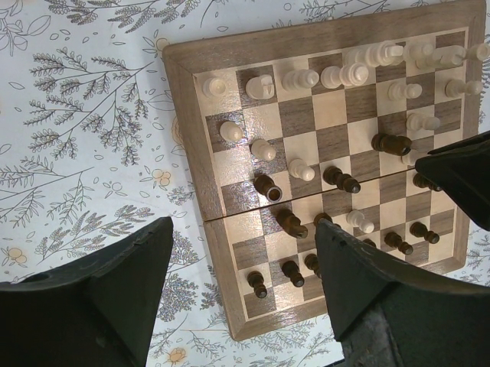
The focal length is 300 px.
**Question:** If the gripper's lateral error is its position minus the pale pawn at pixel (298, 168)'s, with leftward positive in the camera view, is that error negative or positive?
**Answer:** Positive.

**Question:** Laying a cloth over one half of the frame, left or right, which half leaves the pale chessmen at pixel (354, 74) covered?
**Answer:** Right.

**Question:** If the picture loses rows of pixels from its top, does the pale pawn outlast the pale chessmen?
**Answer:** Yes.

